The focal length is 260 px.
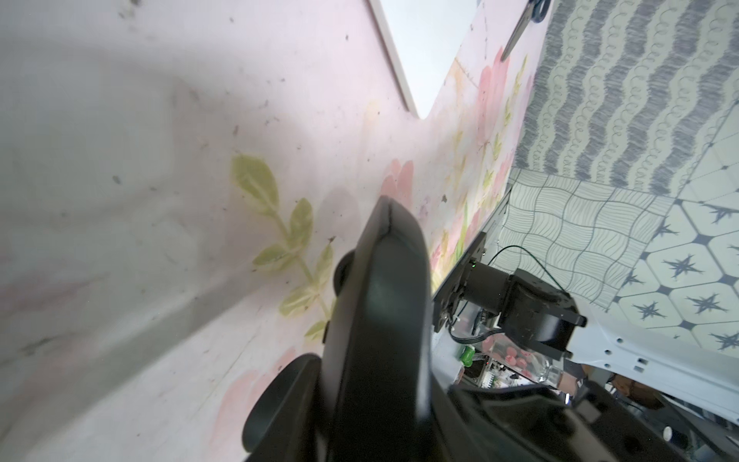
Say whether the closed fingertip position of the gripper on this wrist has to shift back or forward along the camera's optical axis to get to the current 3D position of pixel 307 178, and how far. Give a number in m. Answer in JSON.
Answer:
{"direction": "forward", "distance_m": 0.023}

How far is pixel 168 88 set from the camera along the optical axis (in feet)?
0.230

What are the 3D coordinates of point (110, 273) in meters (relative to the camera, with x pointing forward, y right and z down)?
(0.072, -0.071, 0.013)

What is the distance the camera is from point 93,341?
74 mm

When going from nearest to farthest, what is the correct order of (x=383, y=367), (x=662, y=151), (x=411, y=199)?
1. (x=383, y=367)
2. (x=411, y=199)
3. (x=662, y=151)

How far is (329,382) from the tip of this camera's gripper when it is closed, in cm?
3.8

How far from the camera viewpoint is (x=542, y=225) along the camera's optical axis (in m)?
0.616

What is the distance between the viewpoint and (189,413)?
0.105m

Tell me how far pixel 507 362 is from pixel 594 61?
2.337 feet

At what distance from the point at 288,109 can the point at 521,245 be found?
0.718m

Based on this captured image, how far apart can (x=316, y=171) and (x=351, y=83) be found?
0.042 m

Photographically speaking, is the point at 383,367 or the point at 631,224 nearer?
the point at 383,367

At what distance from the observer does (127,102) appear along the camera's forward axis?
0.065m

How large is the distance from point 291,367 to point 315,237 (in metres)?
0.073

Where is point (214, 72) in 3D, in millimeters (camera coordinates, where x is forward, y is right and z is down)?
(78, -45, -43)

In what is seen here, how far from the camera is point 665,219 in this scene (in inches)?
19.00

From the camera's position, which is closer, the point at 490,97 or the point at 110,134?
the point at 110,134

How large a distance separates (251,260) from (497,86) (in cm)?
32.6

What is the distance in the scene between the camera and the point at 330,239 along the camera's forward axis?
0.143 meters

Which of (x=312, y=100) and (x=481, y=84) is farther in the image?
(x=481, y=84)

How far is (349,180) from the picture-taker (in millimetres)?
142

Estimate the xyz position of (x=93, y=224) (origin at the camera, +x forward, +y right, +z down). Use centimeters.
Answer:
(6.6, -6.9, 0.0)

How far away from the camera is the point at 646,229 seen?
1.657ft

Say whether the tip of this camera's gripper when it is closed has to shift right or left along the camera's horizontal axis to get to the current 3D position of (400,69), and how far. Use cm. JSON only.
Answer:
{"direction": "right", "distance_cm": 1.9}

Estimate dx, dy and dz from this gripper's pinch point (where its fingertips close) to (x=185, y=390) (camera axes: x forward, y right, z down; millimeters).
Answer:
(5, -69, 10)

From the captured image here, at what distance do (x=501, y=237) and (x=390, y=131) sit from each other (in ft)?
2.095

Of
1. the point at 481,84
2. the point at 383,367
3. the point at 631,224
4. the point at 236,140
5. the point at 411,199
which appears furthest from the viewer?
the point at 631,224
